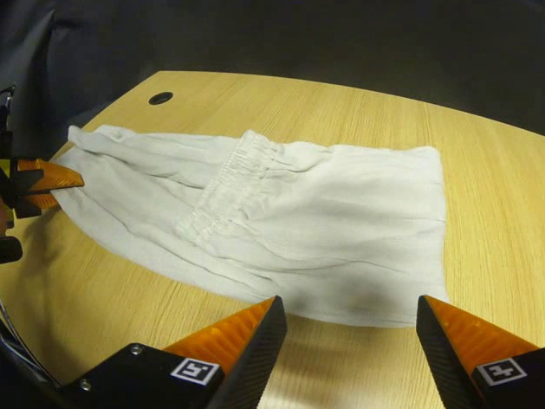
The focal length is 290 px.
> Which is closer to where the photo was taken from, the spot at (511, 190) or the wooden table at (529, 247)?
wooden table at (529, 247)
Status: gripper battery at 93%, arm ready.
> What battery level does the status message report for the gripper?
The gripper battery is at 93%.
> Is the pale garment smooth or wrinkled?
The pale garment is wrinkled.
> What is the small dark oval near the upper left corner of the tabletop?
It looks like a round black hole or cap set into the tabletop.
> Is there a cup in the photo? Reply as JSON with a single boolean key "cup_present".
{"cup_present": false}
> Find the real distance, not the image one, between the wooden table at (529, 247) and the white trousers at (278, 230). Report lengths in inches. Number only.
12.7
